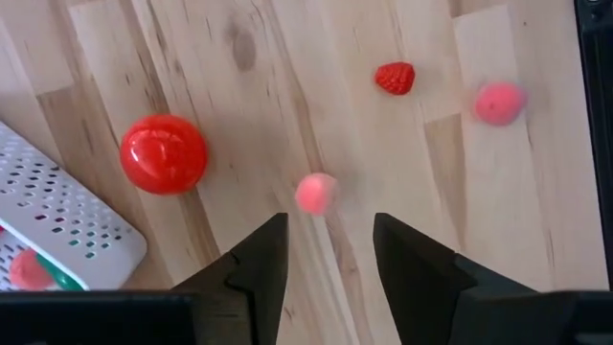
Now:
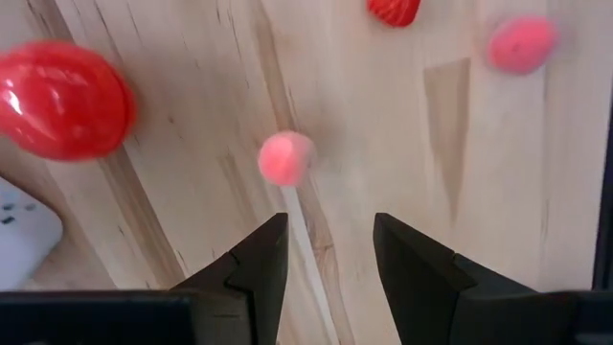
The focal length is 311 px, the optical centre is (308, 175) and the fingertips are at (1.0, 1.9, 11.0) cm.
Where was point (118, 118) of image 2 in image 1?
[199, 163]
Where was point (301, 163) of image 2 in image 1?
[328, 196]
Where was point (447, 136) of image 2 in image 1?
[449, 176]
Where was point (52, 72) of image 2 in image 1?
[160, 133]
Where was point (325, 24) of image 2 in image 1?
[344, 95]
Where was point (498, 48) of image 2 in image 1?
[480, 106]
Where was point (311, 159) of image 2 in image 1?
[336, 194]
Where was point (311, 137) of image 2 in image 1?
[336, 177]
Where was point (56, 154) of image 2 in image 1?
[156, 189]
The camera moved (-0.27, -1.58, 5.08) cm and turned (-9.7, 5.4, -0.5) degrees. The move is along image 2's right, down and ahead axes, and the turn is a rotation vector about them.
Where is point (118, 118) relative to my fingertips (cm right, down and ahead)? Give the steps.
In image 1: (199, 163)
Lens distortion: small
With the camera's turn undone = (199, 163) rotated by (9.7, -5.4, 0.5) degrees = (162, 107)
Shift in x = 162 - 118 = 44 px
Pixels from centre = 162 - 308 = -146 px
Depth = (focal length · move right - pixels from centre · move ahead) / shift = (311 · (-0.27) - (-146) · 5.08) / 44 = (-83.97 - (-741.68)) / 44 = 657.71 / 44 = 14.9 cm
Right of the camera = (x - centre x) · depth / focal length = (118 - 308) · 14.9 / 311 = -9.1 cm
Down from the camera = (y - centre y) · depth / focal length = (118 - 175) · 14.9 / 311 = -2.7 cm
From the fingertips = (right, down, depth) - fingertips = (-9.1, -2.7, 14.9) - (1.0, 1.9, 11.0) = (-10.1, -4.6, 3.9) cm
Would closing now pinch that exact spot? no
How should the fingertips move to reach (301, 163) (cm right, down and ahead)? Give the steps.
In image 1: (328, 196)
Lens distortion: small
With the camera's turn undone = (328, 196) rotated by (9.7, -5.4, 0.5) degrees = (299, 143)
Shift in y = 143 - 163 = -20 px
Pixels from centre = 143 - 175 = -32 px
Depth = (focal length · move down - pixels from centre · move ahead) / shift = (311 · (-1.58) - (-32) · 5.08) / (-20) = (-491.38 - (-162.56)) / (-20) = -328.82 / (-20) = 16.4 cm
Right of the camera = (x - centre x) · depth / focal length = (301 - 308) · 16.4 / 311 = -0.4 cm
Down from the camera = (y - centre y) · depth / focal length = (163 - 175) · 16.4 / 311 = -0.6 cm
From the fingertips = (right, down, depth) - fingertips = (-0.4, -0.6, 16.4) - (1.0, 1.9, 11.0) = (-1.4, -2.5, 5.4) cm
Would closing now pinch that exact spot? no
